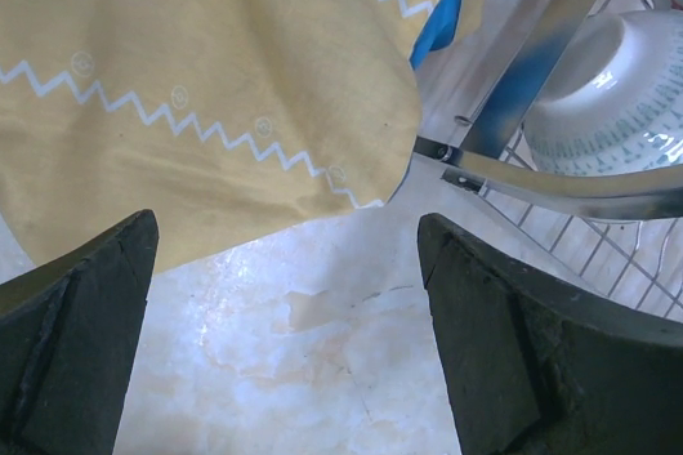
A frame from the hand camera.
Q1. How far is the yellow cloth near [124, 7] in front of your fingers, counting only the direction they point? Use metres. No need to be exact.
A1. 0.11 metres

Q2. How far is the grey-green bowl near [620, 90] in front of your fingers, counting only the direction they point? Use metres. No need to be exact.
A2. 0.08 metres

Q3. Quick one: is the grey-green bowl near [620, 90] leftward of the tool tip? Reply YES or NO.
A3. NO

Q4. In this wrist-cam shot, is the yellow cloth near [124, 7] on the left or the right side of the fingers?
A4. left

